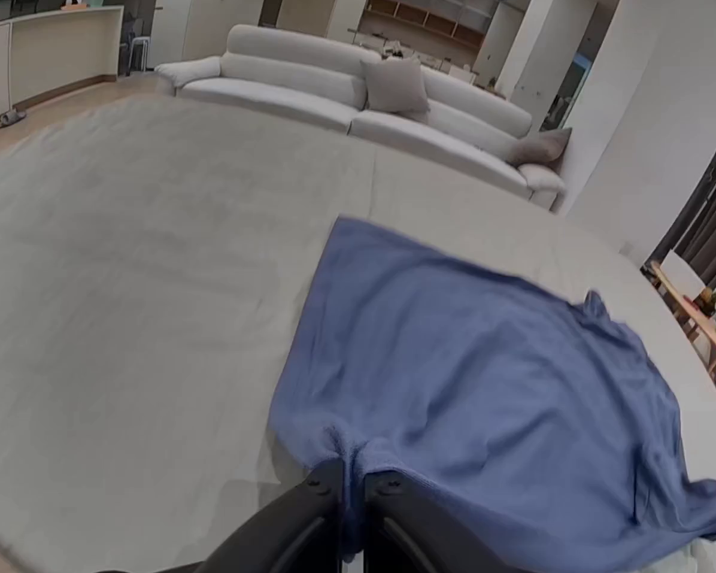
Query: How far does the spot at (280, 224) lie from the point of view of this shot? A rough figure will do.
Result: 49 centimetres.
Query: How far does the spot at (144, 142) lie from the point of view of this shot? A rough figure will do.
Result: 62 centimetres.
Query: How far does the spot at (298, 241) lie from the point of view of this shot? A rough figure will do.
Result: 47 centimetres.
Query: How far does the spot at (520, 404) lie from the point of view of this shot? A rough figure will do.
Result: 34 centimetres.
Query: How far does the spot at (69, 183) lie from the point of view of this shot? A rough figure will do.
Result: 44 centimetres.
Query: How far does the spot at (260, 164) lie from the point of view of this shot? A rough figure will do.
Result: 64 centimetres.
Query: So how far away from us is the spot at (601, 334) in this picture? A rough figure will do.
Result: Estimated at 50 centimetres.
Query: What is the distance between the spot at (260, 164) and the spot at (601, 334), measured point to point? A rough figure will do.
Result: They're about 72 centimetres apart.
